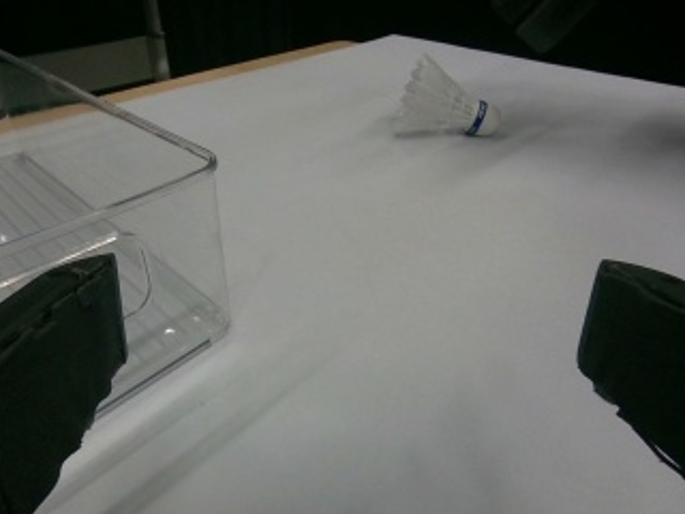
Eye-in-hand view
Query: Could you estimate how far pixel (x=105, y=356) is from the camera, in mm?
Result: 78
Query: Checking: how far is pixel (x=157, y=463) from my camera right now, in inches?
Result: 5.8
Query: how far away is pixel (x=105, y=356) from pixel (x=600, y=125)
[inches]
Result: 17.9
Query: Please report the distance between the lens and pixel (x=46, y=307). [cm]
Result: 6.4
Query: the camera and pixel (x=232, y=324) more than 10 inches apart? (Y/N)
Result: N
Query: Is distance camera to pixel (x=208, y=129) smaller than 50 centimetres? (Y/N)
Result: Y
